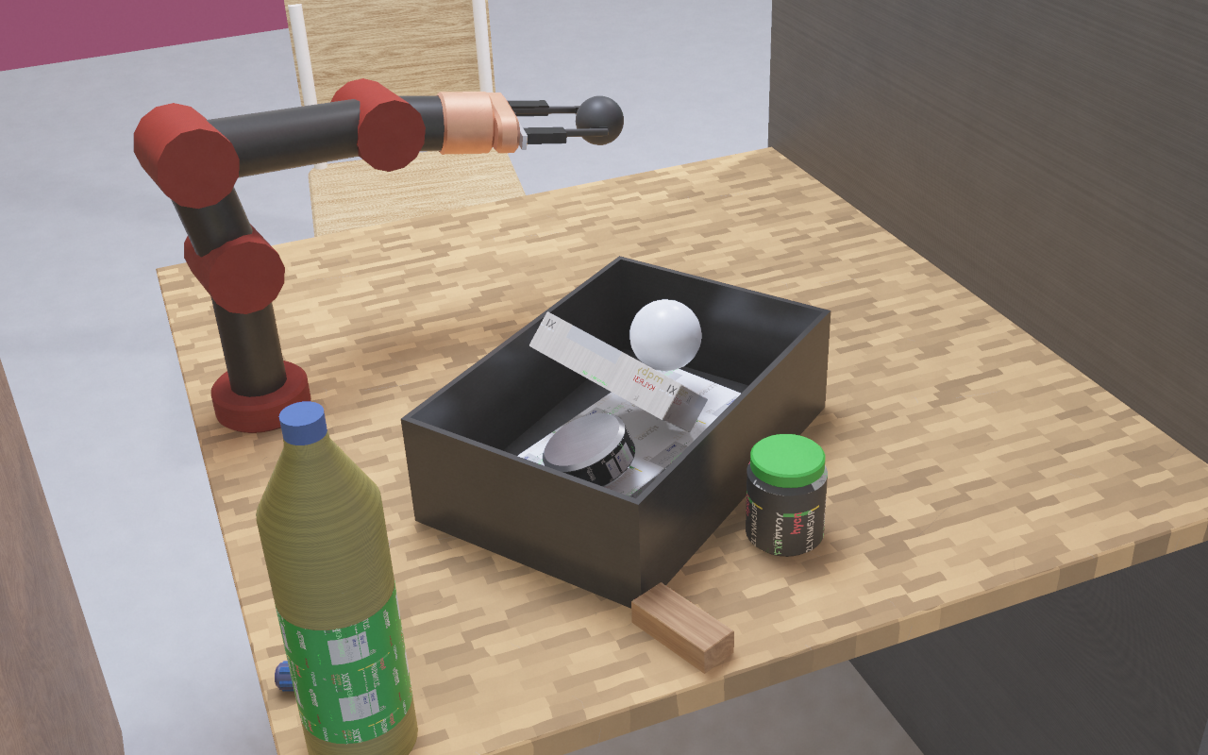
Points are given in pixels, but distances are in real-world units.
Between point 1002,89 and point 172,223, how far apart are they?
9.387 feet

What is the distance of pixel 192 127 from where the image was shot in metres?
1.26

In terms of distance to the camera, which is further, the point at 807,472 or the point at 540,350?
the point at 540,350

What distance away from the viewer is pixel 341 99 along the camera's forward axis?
146.3 centimetres

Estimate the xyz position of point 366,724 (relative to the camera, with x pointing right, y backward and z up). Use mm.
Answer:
(-179, -1001, -261)

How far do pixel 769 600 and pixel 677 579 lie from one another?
8.7cm

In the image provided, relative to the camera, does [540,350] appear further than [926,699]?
No

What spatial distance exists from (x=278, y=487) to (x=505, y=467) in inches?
12.11

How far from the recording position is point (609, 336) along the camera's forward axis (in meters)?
1.52

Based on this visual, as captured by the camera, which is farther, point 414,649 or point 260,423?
point 260,423

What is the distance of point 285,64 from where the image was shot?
4.96m

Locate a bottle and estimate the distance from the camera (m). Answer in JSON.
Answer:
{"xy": [335, 595], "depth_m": 0.931}

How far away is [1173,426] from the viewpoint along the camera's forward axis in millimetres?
1364

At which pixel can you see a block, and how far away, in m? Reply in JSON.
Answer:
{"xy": [682, 628], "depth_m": 1.121}

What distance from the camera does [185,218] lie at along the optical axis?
4.345ft

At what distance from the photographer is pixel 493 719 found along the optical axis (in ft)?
3.53

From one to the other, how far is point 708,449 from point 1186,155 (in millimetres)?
538

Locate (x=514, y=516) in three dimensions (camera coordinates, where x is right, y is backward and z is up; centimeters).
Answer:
(-8.1, -121.2, -12.7)

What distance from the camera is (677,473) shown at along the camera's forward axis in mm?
1162
